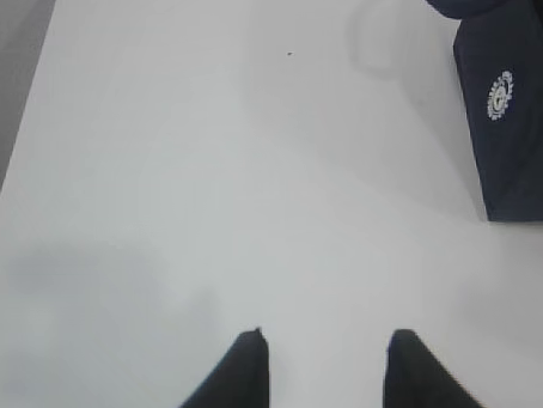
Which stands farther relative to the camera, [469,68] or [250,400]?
[469,68]

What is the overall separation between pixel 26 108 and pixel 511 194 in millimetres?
440

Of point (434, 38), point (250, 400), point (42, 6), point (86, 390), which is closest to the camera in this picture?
point (250, 400)

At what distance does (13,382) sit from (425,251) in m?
0.297

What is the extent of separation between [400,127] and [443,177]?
65mm

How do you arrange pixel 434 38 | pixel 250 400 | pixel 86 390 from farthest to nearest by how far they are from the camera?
1. pixel 434 38
2. pixel 86 390
3. pixel 250 400

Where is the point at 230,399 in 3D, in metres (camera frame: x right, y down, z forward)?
(-0.006, 0.030, 0.090)

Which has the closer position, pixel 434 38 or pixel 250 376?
pixel 250 376

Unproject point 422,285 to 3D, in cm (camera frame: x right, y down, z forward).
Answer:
(10.8, 5.8, 41.1)

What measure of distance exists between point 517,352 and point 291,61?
340 mm

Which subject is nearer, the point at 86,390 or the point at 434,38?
the point at 86,390

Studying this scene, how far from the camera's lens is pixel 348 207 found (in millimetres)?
460

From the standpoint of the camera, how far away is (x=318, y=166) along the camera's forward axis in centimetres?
48.9

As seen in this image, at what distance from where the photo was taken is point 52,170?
52.1 centimetres

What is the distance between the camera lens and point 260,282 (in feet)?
1.406

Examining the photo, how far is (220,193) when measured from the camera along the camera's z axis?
484 mm

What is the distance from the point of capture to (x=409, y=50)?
0.564 metres

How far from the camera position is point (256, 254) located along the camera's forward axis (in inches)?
17.48

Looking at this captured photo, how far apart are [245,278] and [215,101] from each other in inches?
7.65

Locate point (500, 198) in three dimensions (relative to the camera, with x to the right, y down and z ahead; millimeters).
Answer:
(166, -4, 418)

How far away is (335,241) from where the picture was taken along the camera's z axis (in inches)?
17.43

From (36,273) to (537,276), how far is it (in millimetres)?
367

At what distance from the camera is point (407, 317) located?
15.64 inches
